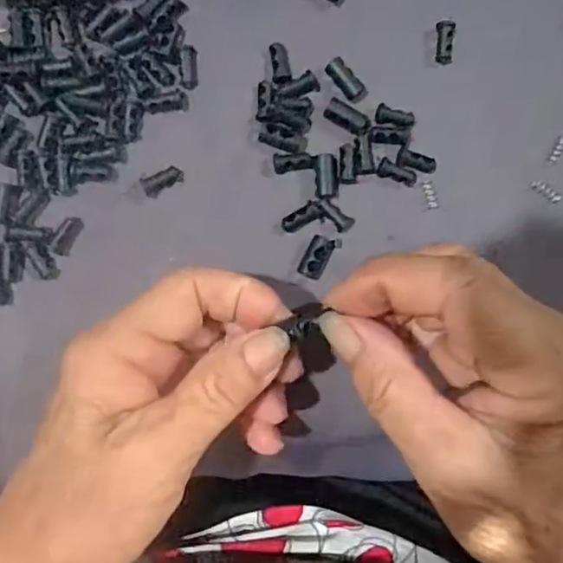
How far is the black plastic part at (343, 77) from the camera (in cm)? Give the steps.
Edge pixels: (330, 61), (362, 99)
Real span ≈ 2.2 cm
Apparent span = √((362 − 330)² + (99 − 61)²) = 50 px
Focal length ≈ 590 px
Distance from the camera = focal length × real span / apparent span = 590 × 2.2 / 50 = 26.0 cm
